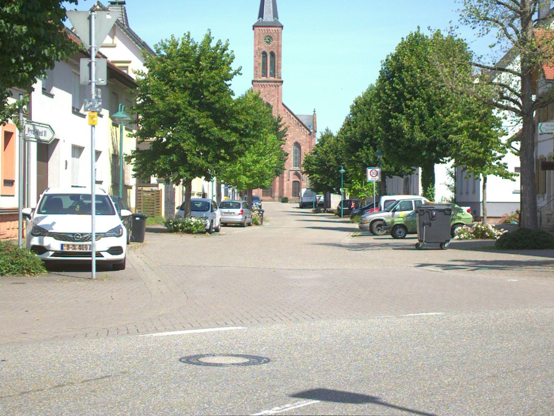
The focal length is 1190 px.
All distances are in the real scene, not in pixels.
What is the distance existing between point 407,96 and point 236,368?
1905 inches

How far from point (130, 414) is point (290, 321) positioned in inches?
225

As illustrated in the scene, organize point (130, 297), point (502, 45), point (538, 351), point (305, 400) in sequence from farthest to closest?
point (502, 45), point (130, 297), point (538, 351), point (305, 400)

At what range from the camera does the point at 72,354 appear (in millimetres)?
10603

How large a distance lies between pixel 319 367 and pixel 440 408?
184 cm

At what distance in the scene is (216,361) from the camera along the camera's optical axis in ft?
33.4

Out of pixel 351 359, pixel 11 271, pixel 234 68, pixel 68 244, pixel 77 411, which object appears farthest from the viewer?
pixel 234 68

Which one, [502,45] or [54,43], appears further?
[502,45]

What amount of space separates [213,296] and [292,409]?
852 cm

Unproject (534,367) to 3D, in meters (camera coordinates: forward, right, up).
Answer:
(10.09, 2.20, -1.35)

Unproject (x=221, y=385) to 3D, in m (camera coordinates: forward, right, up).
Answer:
(8.94, -0.41, -1.32)

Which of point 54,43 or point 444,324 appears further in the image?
point 54,43

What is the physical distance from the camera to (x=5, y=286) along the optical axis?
17.3 metres

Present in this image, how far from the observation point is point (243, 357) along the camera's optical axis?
1058 cm

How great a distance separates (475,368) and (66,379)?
341 centimetres

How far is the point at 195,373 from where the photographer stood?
9.60 m

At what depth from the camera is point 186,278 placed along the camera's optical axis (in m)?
19.7

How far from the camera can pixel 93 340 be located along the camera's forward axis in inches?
454

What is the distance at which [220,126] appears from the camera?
49.7 m

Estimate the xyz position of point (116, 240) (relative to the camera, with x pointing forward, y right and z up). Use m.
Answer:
(20.76, -2.79, -0.55)

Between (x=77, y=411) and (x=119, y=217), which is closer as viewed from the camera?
(x=77, y=411)

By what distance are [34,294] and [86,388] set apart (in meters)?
7.68

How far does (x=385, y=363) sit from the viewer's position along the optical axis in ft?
33.2
